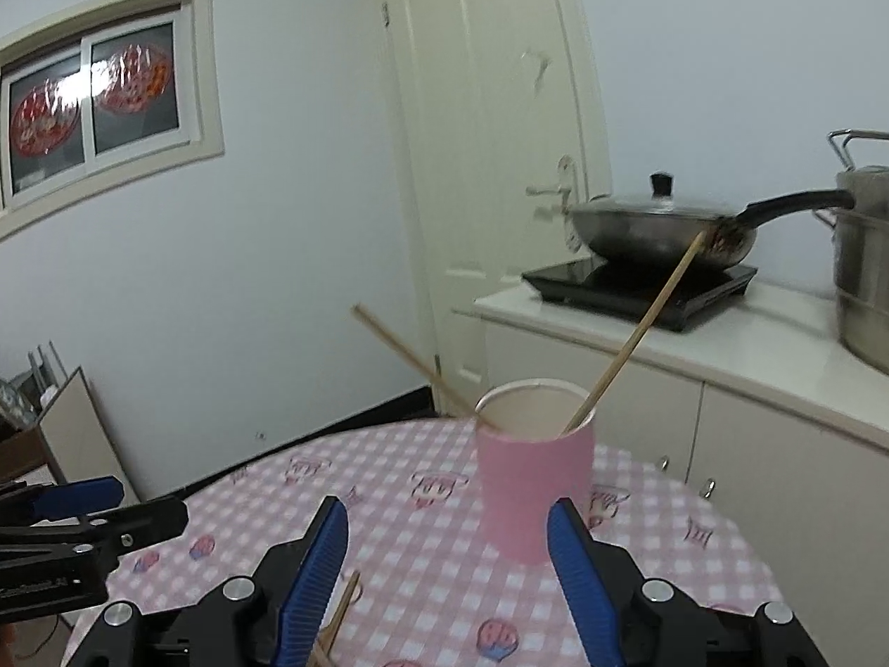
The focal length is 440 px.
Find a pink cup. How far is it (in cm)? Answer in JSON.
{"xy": [532, 464], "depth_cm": 24.8}
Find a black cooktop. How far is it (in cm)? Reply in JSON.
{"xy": [598, 286], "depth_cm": 55.0}
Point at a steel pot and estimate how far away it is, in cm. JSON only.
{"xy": [649, 231], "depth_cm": 49.5}
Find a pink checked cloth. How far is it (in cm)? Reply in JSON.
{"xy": [457, 644], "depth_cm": 23.6}
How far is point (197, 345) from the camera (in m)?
1.360
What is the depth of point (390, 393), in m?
1.871
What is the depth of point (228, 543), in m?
0.337
